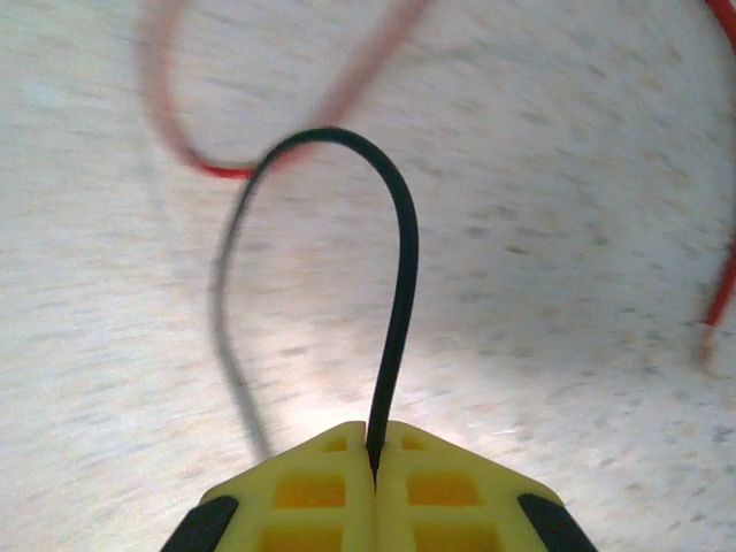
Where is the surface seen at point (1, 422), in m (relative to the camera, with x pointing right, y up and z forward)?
(-0.171, -0.066, 0.207)

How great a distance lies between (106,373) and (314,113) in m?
0.133

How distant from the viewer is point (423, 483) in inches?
2.80

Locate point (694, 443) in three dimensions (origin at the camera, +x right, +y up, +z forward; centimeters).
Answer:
(8.4, -4.2, 11.5)

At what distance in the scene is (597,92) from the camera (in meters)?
0.112

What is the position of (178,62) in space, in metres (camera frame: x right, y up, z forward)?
(-0.064, 0.073, 0.150)

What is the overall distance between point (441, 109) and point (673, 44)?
0.056 m

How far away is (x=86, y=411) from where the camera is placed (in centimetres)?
18.7

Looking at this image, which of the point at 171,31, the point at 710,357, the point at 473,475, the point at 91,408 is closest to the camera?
the point at 473,475

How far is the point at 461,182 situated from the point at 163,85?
10.8cm

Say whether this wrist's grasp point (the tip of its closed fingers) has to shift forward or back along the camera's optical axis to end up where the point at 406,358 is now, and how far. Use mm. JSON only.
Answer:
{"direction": "forward", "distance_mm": 45}

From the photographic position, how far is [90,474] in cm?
19.2

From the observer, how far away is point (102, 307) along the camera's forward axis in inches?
6.94

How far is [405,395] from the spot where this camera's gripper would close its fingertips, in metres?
0.048

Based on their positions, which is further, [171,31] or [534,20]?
[171,31]

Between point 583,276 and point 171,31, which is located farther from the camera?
point 171,31

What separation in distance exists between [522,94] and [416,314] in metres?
0.067

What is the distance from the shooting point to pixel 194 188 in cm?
15.5

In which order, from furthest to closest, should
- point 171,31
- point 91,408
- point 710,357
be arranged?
point 91,408, point 171,31, point 710,357

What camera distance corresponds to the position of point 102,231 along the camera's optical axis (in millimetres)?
171

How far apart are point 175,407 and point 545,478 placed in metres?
0.132

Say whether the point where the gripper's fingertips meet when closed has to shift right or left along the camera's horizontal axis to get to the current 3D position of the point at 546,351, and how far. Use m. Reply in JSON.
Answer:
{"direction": "right", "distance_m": 0.048}

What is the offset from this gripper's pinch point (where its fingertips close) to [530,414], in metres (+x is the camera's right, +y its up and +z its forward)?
(0.044, -0.004, 0.035)

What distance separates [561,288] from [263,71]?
11.0cm

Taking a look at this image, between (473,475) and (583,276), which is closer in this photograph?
(473,475)

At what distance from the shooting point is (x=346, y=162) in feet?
0.445

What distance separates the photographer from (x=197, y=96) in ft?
0.490
